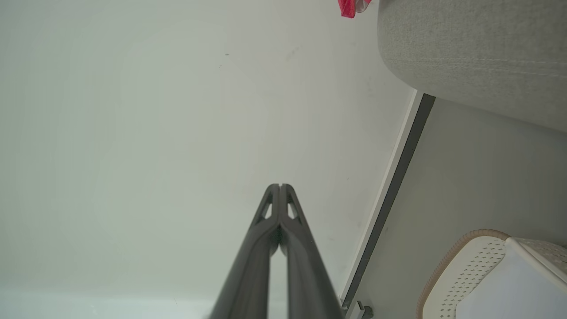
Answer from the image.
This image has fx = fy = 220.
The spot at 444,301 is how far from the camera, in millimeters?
447 mm
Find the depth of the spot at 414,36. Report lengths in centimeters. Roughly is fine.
24 cm
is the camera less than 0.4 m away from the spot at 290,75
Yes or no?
no
